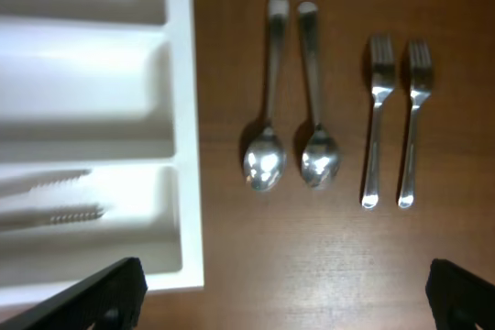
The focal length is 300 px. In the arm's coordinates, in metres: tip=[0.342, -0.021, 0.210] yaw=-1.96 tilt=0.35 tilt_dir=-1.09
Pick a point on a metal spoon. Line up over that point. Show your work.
Metal spoon: at (320, 157)
Going straight down, the gripper lands at: (235, 162)
Error right in the picture: about 0.086 m
Error up in the picture: about 0.006 m
Picture right, in the arm's axes = (cos(yaw), sin(yaw)) = (cos(-1.96), sin(-1.96)) = (-0.379, -0.925)
Picture up, in the arm's axes = (-sin(yaw), cos(yaw)) = (0.925, -0.379)
Move = error right * picture right + error up * picture up = 0.086 * (-0.379, -0.925) + 0.006 * (0.925, -0.379) = (-0.027, -0.082) m
Target = tip + move = (0.342, -0.021) + (-0.027, -0.082) = (0.315, -0.103) m
Length of the move = sqrt((-0.027)^2 + (-0.082)^2) = 0.086 m
Lined up already (within 0.02 m)? 0.086 >= 0.02, so no
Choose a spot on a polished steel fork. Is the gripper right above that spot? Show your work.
Polished steel fork: at (420, 60)
Going straight down, the gripper lands at: (235, 162)
Error right in the picture: about 0.199 m
Error up in the picture: about 0.109 m
Picture right, in the arm's axes = (cos(yaw), sin(yaw)) = (cos(-1.96), sin(-1.96)) = (-0.379, -0.925)
Picture up, in the arm's axes = (-sin(yaw), cos(yaw)) = (0.925, -0.379)
Move = error right * picture right + error up * picture up = 0.199 * (-0.379, -0.925) + 0.109 * (0.925, -0.379) = (0.025, -0.225) m
Target = tip + move = (0.342, -0.021) + (0.025, -0.225) = (0.367, -0.246) m
Length of the move = sqrt(0.025^2 + (-0.225)^2) = 0.226 m
Lined up (within 0.02 m)? 0.226 >= 0.02, so no
